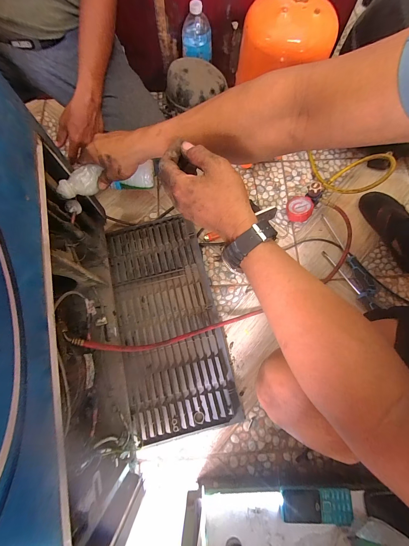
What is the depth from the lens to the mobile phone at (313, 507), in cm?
42.0
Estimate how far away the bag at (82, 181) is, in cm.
43.3
